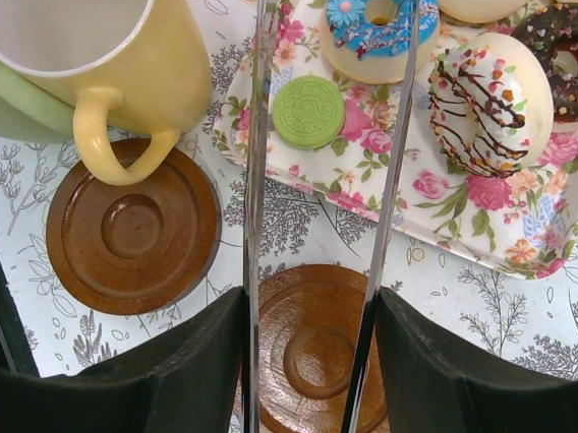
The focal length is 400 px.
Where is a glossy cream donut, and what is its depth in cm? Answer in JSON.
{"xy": [490, 91], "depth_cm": 17.2}
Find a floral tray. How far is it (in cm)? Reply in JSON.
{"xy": [515, 225], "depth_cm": 22.8}
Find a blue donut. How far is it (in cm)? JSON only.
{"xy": [355, 34], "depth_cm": 21.5}
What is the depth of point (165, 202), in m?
0.243
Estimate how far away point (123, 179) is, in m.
0.178
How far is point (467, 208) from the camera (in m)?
0.231
